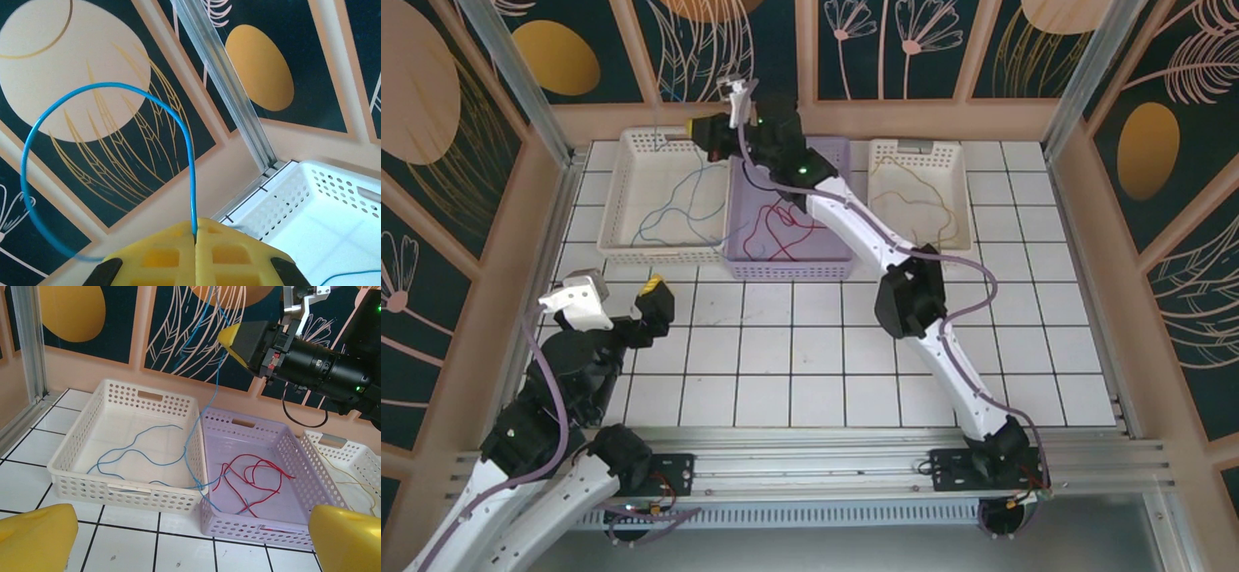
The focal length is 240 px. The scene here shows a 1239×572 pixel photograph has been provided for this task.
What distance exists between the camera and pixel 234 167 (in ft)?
1.979

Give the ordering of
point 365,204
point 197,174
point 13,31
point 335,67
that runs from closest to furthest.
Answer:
point 335,67
point 365,204
point 13,31
point 197,174

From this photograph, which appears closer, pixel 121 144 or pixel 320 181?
pixel 320 181

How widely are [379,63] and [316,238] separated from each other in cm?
26.3

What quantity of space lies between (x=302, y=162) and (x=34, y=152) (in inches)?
18.80

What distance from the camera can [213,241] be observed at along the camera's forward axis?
7.2cm

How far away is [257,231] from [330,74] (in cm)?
26.3

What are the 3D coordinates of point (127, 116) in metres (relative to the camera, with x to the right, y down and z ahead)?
(-0.127, -0.054, 0.481)

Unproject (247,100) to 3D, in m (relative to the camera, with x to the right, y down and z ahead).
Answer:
(0.129, -0.095, 0.540)

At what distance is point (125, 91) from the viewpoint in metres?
0.470

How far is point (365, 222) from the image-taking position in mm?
348

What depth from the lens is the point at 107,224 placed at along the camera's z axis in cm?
51.0

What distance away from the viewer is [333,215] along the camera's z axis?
38.6cm

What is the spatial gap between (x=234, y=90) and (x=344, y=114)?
235 mm

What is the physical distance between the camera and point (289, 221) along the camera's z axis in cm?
41.6

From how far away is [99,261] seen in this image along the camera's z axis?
0.517 m

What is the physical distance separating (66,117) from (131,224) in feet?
0.871

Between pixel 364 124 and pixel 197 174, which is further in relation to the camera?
pixel 197 174

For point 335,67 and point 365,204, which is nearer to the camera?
point 335,67

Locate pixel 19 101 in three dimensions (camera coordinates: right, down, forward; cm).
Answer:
(-29.4, -7.1, 40.7)

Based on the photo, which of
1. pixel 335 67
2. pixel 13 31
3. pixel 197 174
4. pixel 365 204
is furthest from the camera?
pixel 197 174

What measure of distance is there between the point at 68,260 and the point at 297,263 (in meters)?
0.444

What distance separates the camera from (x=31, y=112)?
1.367 ft
